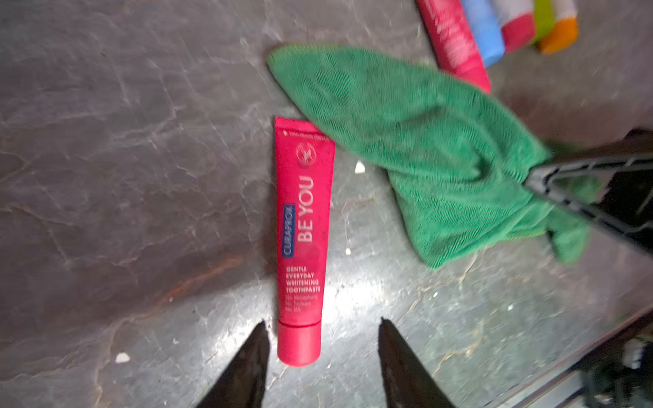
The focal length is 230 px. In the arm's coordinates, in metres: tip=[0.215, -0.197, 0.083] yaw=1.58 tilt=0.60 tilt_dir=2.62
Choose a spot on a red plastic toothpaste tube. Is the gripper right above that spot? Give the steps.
Red plastic toothpaste tube: at (304, 149)
Where the gripper would land: (297, 290)
Gap right in the image ≈ 0.008 m
Gap up in the image ≈ 0.087 m
Image right, in the arm's axes = (cos(yaw), sin(yaw)) = (cos(1.58), sin(1.58)) = (-0.009, 1.000)
Image up, in the arm's axes = (-sin(yaw), cos(yaw)) = (-1.000, -0.009)
Move = gap right × image right + gap up × image up = 0.008 × (-0.009, 1.000) + 0.087 × (-1.000, -0.009) = (-0.087, 0.007) m
Target = tip + move = (0.215, -0.197) + (-0.087, 0.007) = (0.128, -0.190) m
Length of the move = √((-0.087)² + 0.007²) = 0.087 m
Lined up (within 0.02 m)? 0.087 ≥ 0.02, so no
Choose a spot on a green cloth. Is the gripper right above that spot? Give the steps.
Green cloth: at (456, 152)
Where the gripper would land: (297, 290)
Gap right in the image ≈ 0.106 m
Gap up in the image ≈ 0.084 m
Image right, in the arm's axes = (cos(yaw), sin(yaw)) = (cos(1.58), sin(1.58)) = (-0.009, 1.000)
Image up, in the arm's axes = (-sin(yaw), cos(yaw)) = (-1.000, -0.009)
Move = gap right × image right + gap up × image up = 0.106 × (-0.009, 1.000) + 0.084 × (-1.000, -0.009) = (-0.085, 0.105) m
Target = tip + move = (0.215, -0.197) + (-0.085, 0.105) = (0.130, -0.092) m
Length of the move = √((-0.085)² + 0.105²) = 0.135 m
Lined up (within 0.02 m)? 0.135 ≥ 0.02, so no
